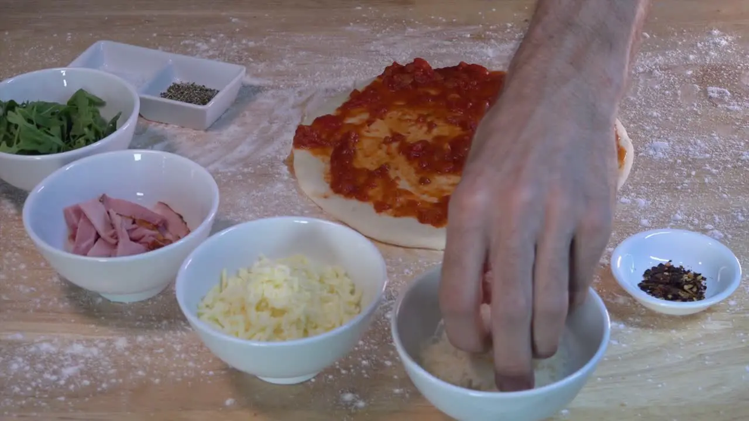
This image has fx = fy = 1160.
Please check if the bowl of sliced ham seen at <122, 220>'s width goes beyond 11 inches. No.
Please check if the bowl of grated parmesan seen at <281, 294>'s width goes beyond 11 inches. No.
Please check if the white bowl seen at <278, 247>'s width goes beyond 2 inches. Yes.
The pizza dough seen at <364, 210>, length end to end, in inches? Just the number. 8.6
